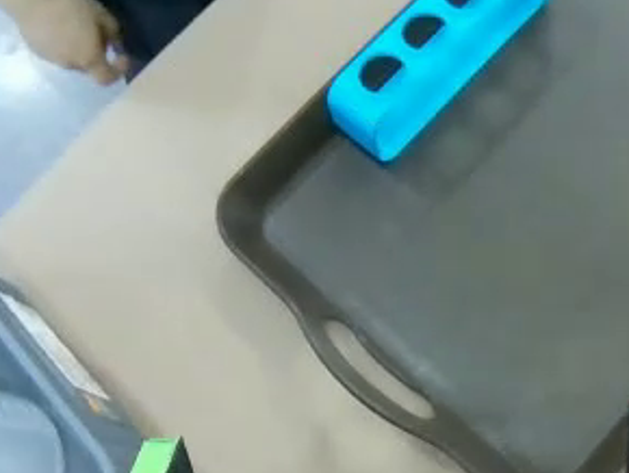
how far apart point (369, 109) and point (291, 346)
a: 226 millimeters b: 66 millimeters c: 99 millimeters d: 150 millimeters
d

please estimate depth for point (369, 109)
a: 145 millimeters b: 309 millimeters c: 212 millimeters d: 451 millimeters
d

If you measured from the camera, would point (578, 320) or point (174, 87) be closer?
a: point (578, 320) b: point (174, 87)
a

